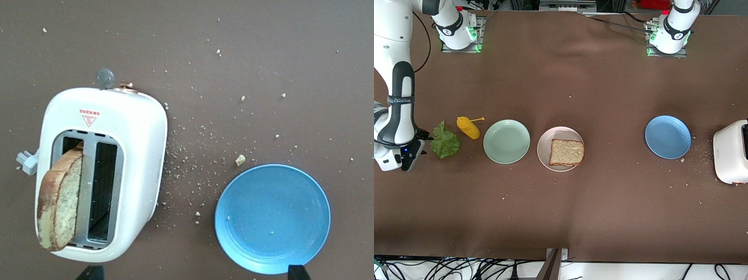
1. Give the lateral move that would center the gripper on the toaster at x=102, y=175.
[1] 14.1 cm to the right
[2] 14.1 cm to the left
[2]
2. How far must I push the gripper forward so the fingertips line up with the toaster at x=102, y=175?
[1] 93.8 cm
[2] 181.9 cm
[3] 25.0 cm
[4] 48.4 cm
[3]
